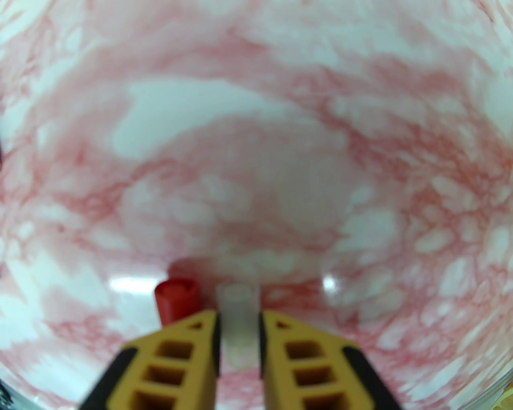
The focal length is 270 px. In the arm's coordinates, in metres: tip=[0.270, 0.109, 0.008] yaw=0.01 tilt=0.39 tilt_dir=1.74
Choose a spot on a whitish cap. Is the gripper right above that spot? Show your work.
Whitish cap: at (236, 304)
Spot straight below the gripper: (247, 325)
Error right in the picture ≈ -0.003 m
Error up in the picture ≈ 0.011 m
Picture right, in the arm's axes = (cos(yaw), sin(yaw)) = (cos(0.01), sin(0.01)) = (1.000, 0.010)
Picture up, in the arm's axes = (-sin(yaw), cos(yaw)) = (-0.010, 1.000)
Move = error right × picture right + error up × picture up = -0.003 × (1.000, 0.010) + 0.011 × (-0.010, 1.000) = (-0.003, 0.011) m
Target = tip + move = (0.270, 0.109) + (-0.003, 0.011) = (0.267, 0.120) m
Length of the move = √((-0.003)² + 0.011²) = 0.011 m
Lined up (within 0.02 m)? 0.011 < 0.02, so yes
